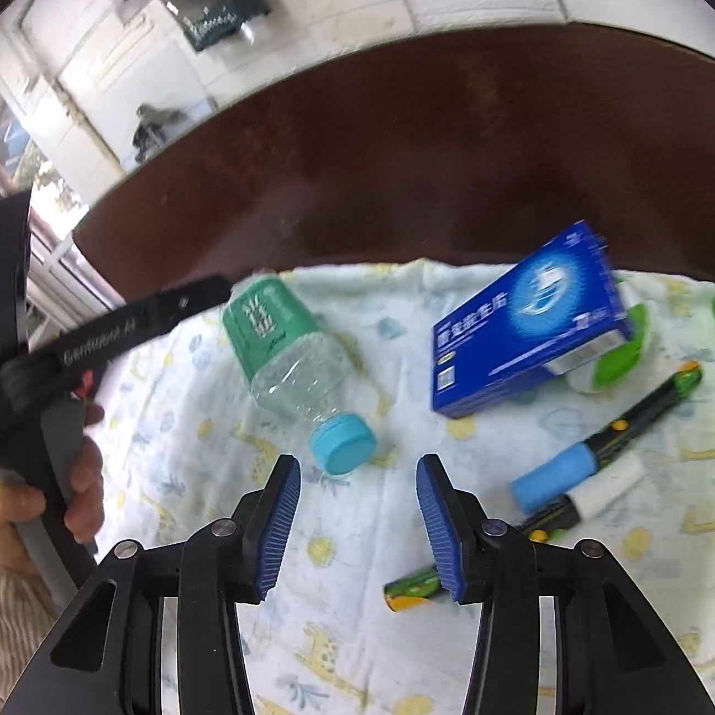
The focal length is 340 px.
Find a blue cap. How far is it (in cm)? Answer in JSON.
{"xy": [343, 443], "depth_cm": 14.8}
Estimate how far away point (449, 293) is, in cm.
21.0
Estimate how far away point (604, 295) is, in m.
0.095
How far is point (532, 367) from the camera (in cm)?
12.2
